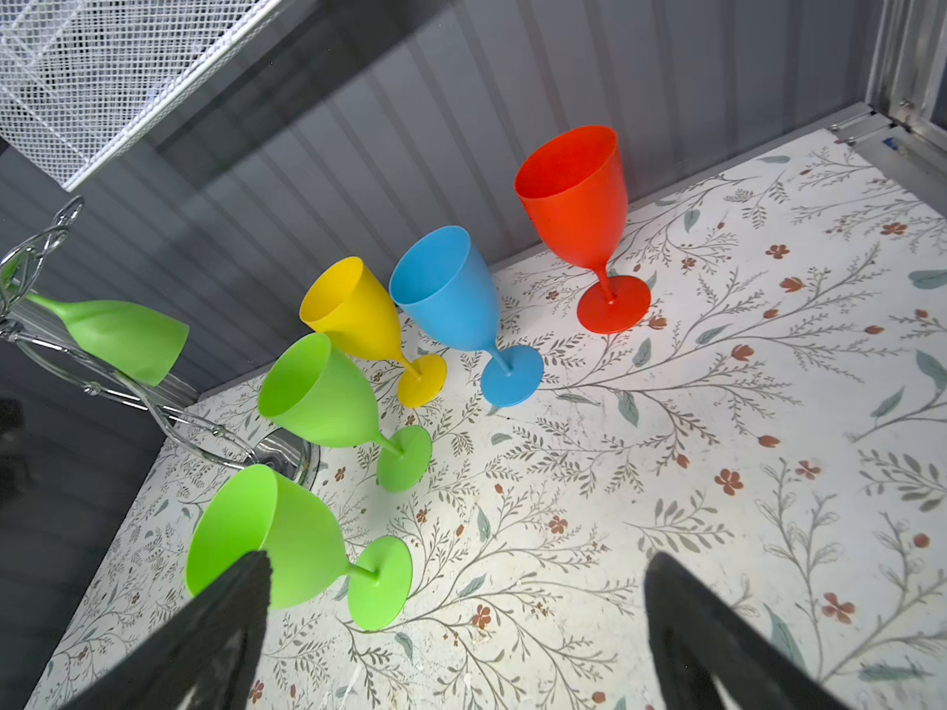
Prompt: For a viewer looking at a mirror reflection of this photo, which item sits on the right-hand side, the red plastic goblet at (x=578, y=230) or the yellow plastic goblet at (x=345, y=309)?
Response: the yellow plastic goblet

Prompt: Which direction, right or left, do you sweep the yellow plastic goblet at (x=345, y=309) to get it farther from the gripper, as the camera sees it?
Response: left

